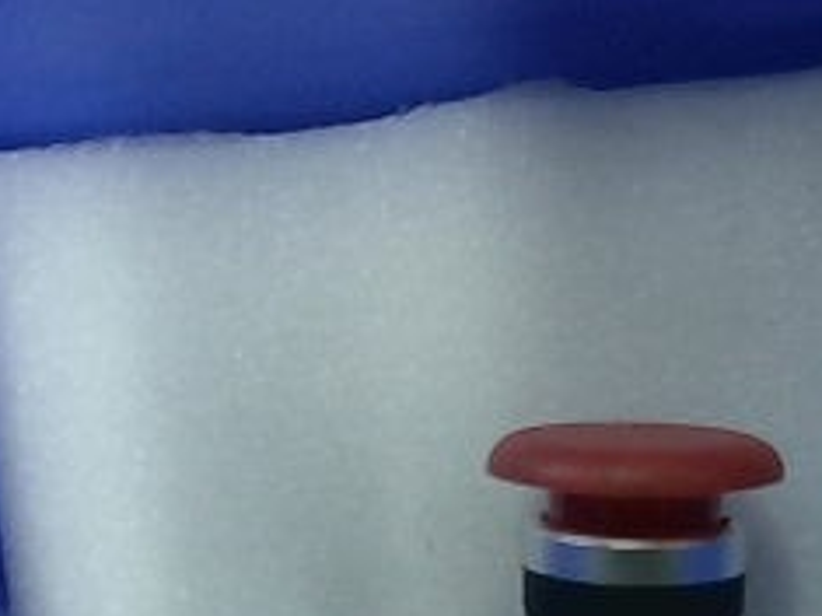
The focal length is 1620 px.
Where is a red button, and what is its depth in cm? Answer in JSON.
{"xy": [613, 477], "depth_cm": 19.7}
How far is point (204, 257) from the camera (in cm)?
23.0
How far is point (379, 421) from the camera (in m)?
0.231
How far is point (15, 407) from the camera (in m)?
0.231
